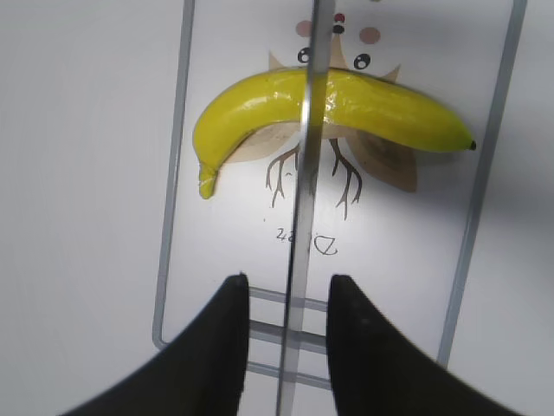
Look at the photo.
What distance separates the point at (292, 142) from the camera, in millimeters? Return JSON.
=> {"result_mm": 298}
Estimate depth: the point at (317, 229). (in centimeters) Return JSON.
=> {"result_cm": 30.7}
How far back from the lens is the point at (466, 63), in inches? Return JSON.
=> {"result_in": 10.7}
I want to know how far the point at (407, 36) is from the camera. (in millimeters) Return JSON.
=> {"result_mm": 273}
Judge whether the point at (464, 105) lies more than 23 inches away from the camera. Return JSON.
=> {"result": false}
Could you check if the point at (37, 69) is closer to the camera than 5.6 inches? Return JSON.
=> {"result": false}
